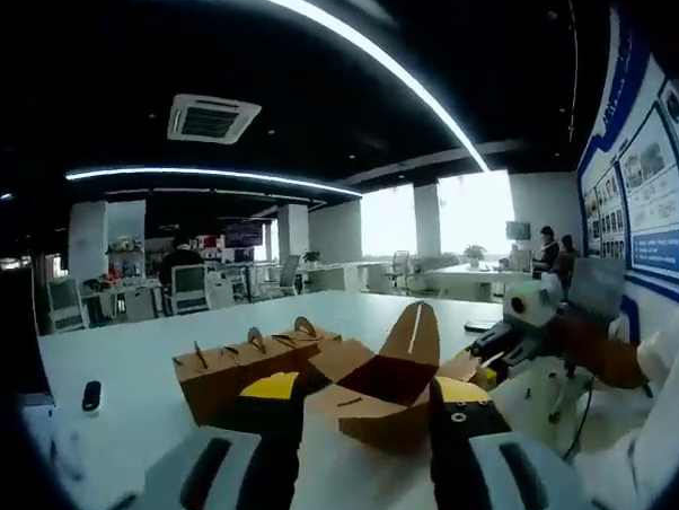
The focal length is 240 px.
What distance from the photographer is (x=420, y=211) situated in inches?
183.02

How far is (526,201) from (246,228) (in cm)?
463.2

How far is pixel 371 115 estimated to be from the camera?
8.823 ft

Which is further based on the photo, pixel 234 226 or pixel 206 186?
pixel 206 186

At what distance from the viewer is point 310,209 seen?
6.372 m

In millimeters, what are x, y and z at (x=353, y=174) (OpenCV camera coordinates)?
(278, -1718, 4867)

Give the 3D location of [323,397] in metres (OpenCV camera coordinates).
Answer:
(-0.018, 0.134, 0.196)

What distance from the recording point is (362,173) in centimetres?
480.1

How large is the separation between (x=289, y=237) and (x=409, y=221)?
2.814 m

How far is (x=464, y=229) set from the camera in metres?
4.043

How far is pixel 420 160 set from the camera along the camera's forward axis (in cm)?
401.0

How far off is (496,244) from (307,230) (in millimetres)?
4425

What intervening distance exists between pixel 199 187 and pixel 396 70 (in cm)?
433.7

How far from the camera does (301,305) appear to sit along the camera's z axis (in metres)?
1.049

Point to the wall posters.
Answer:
(657, 177)

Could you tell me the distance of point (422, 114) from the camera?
2591mm

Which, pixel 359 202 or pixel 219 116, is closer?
pixel 219 116

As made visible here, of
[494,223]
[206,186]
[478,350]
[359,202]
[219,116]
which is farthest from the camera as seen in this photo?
[359,202]
